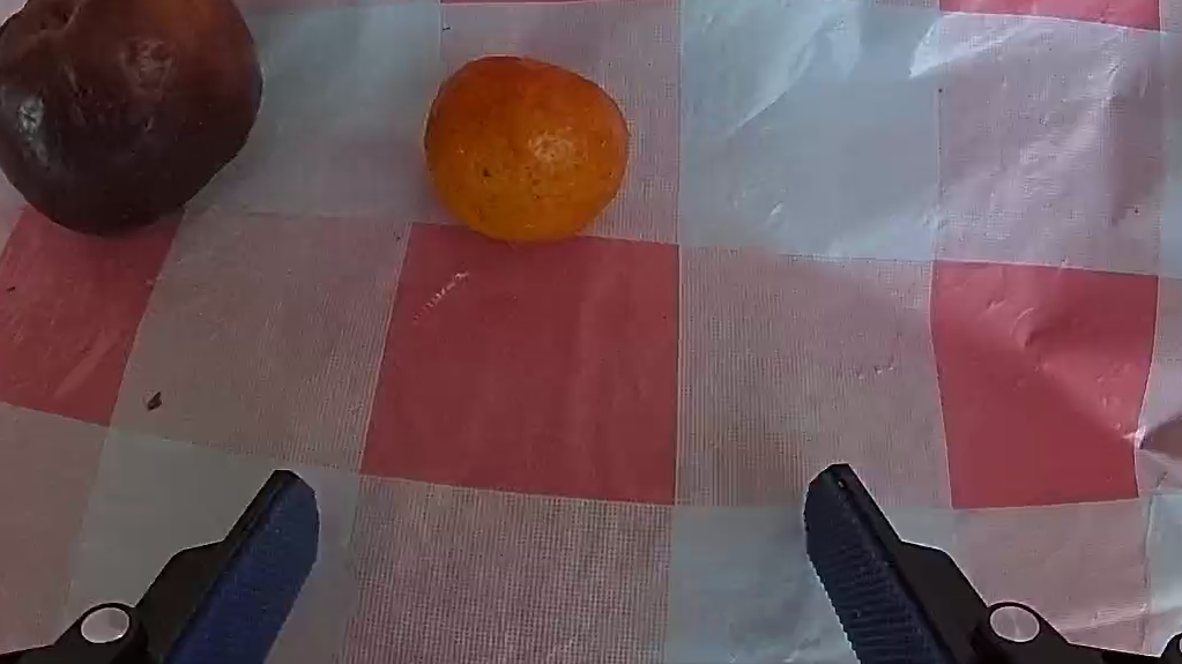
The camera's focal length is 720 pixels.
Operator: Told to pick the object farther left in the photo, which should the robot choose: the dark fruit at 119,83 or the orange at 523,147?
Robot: The dark fruit
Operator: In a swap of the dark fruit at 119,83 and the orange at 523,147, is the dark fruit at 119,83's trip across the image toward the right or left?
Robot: Right
